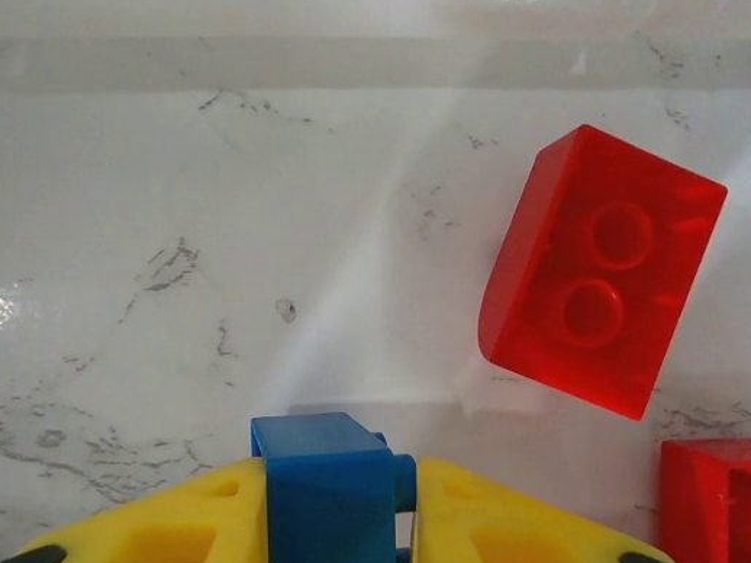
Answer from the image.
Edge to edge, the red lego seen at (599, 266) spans 37 millimetres.
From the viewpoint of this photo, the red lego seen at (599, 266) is 108 millimetres away.
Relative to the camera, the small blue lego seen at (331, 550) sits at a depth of 85 millimetres.
